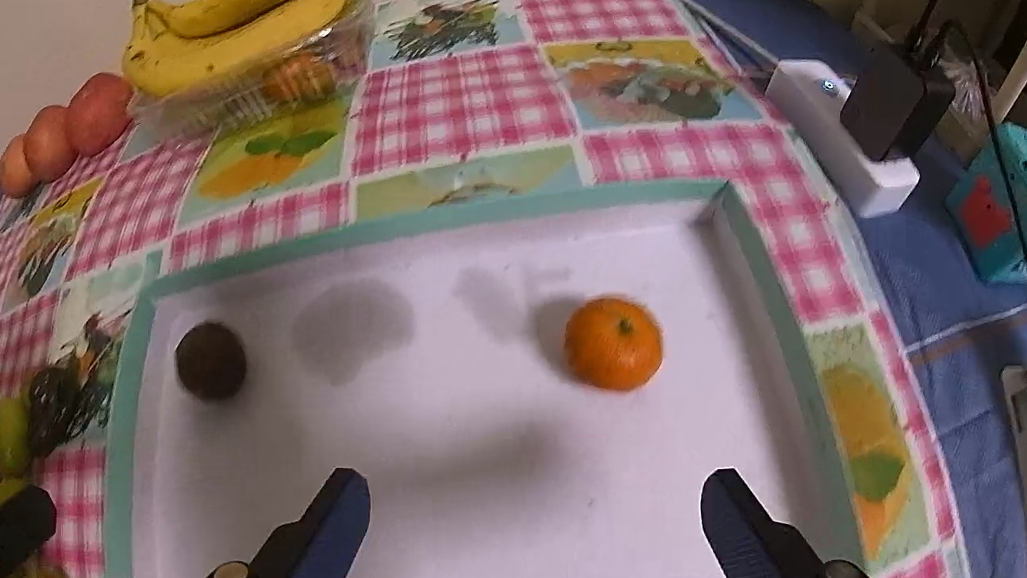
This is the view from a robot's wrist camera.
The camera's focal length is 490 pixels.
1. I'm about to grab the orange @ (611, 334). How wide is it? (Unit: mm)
33 millimeters.
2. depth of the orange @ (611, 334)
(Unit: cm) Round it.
16 centimeters.
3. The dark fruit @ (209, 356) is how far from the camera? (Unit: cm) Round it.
16 centimeters.
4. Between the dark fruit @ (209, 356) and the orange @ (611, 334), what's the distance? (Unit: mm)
153 millimeters.
